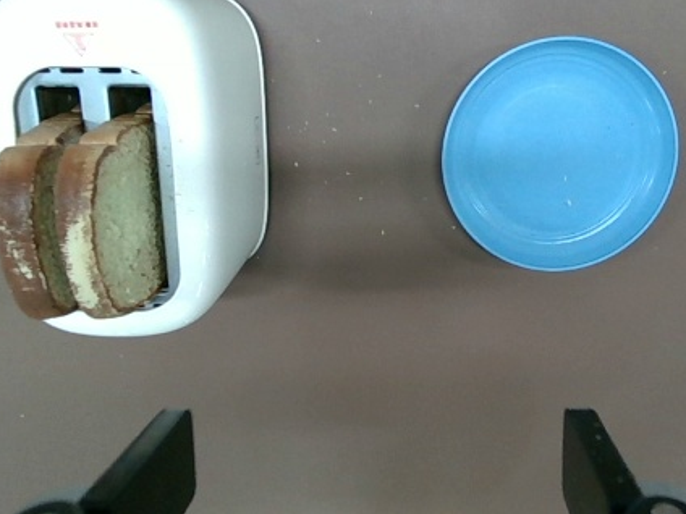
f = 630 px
### Give me the width of the blue plate @ (x=560, y=141), please.
Options: 16.2 inches | 33.7 inches | 7.8 inches
7.8 inches

### Taking depth into account, what's the distance between the blue plate @ (x=560, y=141) and the toaster @ (x=102, y=44)?
Options: 29.9 inches | 14.0 inches | 6.5 inches | 3.0 inches
14.0 inches

